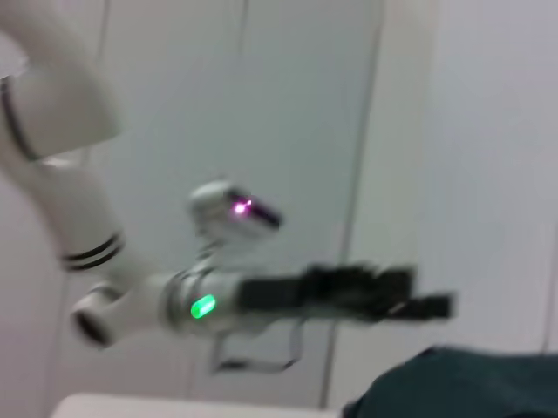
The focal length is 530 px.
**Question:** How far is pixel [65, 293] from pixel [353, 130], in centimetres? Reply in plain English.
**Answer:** A straight line from pixel [65, 293] to pixel [353, 130] would be 74.8 cm long.

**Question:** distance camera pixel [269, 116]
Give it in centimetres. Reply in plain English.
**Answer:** The camera is separated from pixel [269, 116] by 119.3 cm.

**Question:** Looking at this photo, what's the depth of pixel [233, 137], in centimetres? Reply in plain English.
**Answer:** The distance between the lens and pixel [233, 137] is 118.3 cm.

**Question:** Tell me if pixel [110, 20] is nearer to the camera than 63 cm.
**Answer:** Nope

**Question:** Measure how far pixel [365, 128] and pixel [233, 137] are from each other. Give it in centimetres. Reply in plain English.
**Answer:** From pixel [365, 128] to pixel [233, 137] it is 30.7 cm.

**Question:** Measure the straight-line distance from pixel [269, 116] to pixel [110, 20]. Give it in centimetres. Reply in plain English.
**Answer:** The direct distance between pixel [269, 116] and pixel [110, 20] works out to 39.0 cm.

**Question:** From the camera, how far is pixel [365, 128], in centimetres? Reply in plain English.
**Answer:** The distance between the lens and pixel [365, 128] is 122.2 cm.

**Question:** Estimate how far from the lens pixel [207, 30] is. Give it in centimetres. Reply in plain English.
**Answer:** Relative to the camera, pixel [207, 30] sits at a depth of 115.8 cm.

